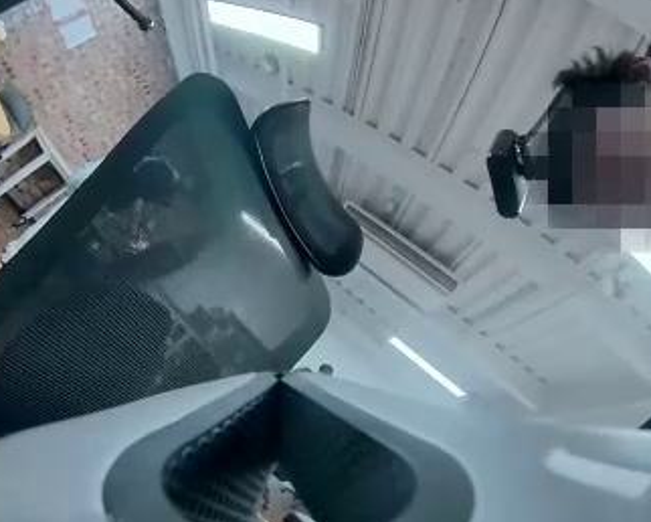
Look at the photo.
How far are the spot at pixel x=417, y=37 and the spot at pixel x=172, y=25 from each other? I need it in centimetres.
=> 230.2cm
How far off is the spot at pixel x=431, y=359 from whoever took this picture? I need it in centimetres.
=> 381.1cm
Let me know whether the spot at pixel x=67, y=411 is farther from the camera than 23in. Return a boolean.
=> False
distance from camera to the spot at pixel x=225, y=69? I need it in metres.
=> 2.652m
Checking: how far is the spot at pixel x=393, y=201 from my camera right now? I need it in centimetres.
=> 292.1cm
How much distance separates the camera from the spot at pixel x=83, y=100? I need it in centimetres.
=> 202.3cm
